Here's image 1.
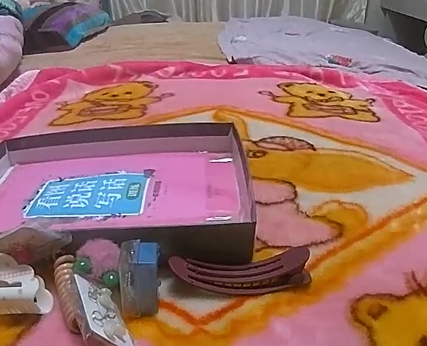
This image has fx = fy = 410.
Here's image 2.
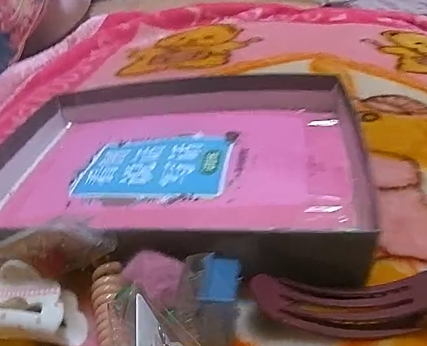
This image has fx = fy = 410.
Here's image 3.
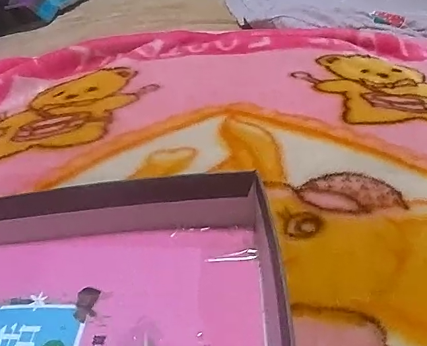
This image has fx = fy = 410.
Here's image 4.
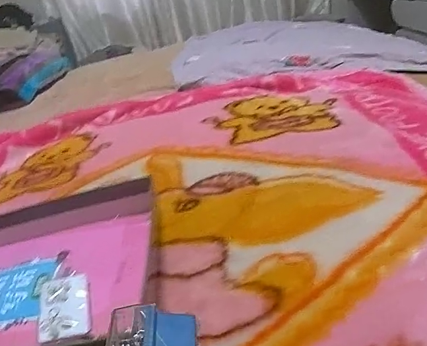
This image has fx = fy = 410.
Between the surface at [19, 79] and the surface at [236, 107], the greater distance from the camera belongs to the surface at [19, 79].
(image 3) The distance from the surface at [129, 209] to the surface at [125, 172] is 76 millimetres.
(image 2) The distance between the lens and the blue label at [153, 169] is 324 millimetres.
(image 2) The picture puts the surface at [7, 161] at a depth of 349 millimetres.
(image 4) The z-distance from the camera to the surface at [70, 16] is 2584 millimetres.
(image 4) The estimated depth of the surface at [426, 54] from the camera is 921 millimetres.
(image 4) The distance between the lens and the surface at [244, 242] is 351 millimetres.
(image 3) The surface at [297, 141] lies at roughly 342 millimetres from the camera.
